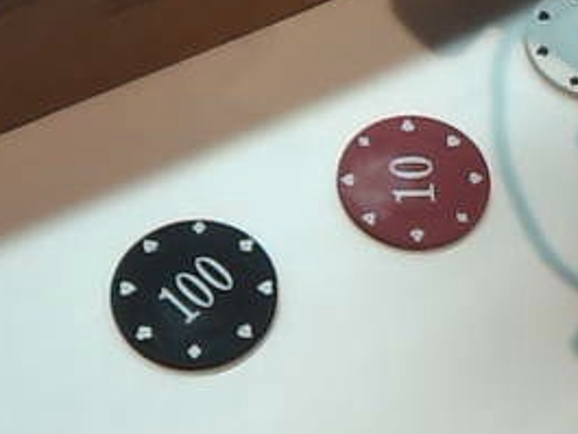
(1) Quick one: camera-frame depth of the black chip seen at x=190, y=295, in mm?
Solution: 230 mm
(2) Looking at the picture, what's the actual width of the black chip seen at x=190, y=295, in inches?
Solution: 1.5 in
